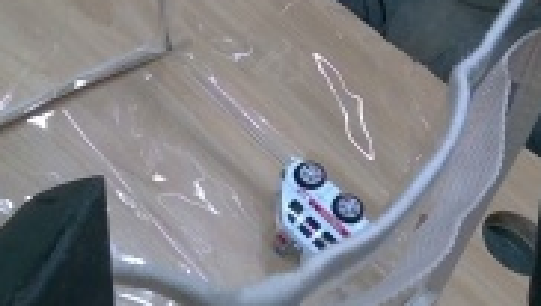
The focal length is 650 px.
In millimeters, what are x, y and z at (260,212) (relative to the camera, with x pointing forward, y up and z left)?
(376, -35, 6)

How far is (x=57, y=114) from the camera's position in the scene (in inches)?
15.26

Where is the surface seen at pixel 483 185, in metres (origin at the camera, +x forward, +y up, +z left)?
(0.205, -0.010, -0.068)

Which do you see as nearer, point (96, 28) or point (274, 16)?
point (96, 28)

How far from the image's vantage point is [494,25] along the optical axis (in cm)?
17.7

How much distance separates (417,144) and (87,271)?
1.252 ft

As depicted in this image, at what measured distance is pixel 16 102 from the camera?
38.4cm

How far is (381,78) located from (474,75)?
0.312m

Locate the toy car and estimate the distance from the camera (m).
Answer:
[319, 209], 0.346 m

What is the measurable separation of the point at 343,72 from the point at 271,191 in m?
0.130

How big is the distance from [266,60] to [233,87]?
0.040 meters

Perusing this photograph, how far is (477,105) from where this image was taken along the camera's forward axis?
213mm

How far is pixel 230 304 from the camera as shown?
4.34 inches

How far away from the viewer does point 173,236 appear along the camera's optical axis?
353 millimetres

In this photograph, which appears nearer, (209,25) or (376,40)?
(209,25)

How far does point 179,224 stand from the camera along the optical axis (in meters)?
0.358

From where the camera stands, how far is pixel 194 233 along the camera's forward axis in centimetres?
35.7

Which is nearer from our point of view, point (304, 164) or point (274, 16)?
point (304, 164)
